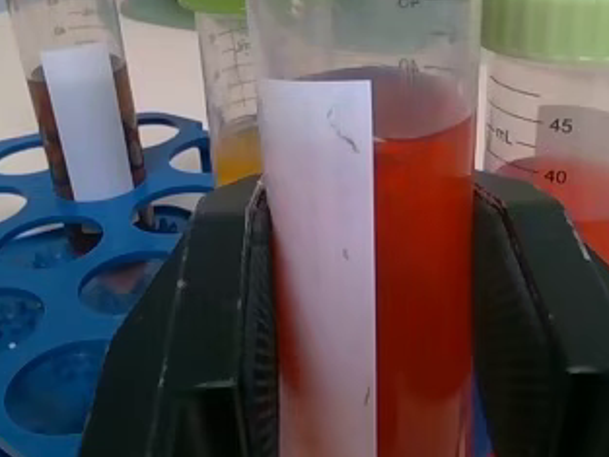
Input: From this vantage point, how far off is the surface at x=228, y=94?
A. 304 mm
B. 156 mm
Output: B
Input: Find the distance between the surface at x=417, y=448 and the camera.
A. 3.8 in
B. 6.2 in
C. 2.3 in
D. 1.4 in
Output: A
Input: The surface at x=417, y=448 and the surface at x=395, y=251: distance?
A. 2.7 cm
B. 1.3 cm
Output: A
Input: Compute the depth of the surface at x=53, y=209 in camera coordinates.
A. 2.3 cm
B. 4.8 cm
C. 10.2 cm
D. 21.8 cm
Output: D
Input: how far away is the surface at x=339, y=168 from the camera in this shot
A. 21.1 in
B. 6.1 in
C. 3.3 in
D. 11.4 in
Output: C
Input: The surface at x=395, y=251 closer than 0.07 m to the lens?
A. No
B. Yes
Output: A
